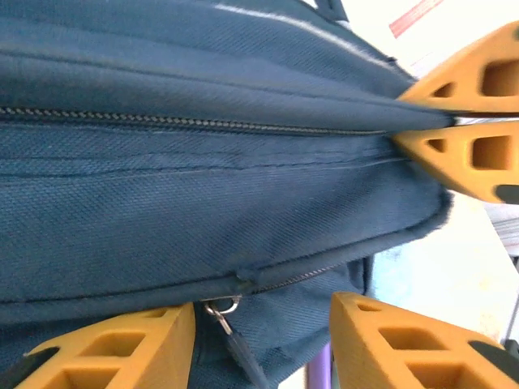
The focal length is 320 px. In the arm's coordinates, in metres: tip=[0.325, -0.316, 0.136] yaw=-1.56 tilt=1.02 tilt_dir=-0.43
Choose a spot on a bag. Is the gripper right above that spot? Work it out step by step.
Bag: at (199, 151)
Where the gripper would land: (229, 310)
Gap right in the image ≈ -0.031 m
Gap up in the image ≈ 0.033 m
Image right, in the arm's axes = (cos(yaw), sin(yaw)) = (cos(-1.56), sin(-1.56)) = (0.011, -1.000)
Image up, in the arm's axes = (-sin(yaw), cos(yaw)) = (1.000, 0.011)
Move = gap right × image right + gap up × image up = -0.031 × (0.011, -1.000) + 0.033 × (1.000, 0.011) = (0.033, 0.031) m
Target = tip + move = (0.325, -0.316) + (0.033, 0.031) = (0.358, -0.285) m
Distance to move = √(0.033² + 0.031²) = 0.045 m
Lined up (within 0.02 m)? 0.045 ≥ 0.02, so no
